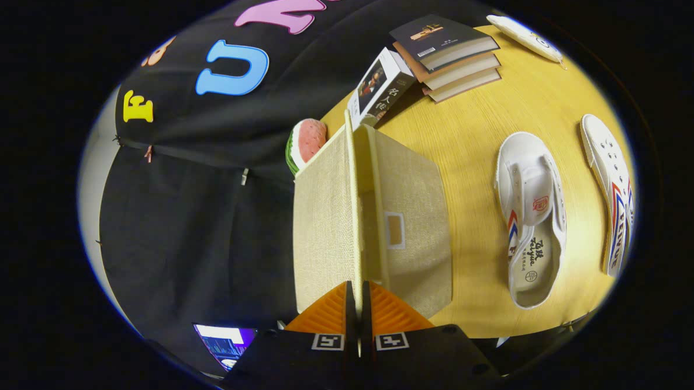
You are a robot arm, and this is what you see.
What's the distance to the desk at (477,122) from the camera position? 0.261 meters
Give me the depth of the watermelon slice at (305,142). 0.618 meters
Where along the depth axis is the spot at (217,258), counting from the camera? 0.825 meters
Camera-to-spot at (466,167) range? 0.276 meters
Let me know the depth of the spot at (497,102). 0.222 meters
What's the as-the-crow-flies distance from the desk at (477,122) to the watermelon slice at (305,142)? 0.517 meters
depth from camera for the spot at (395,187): 0.202 meters
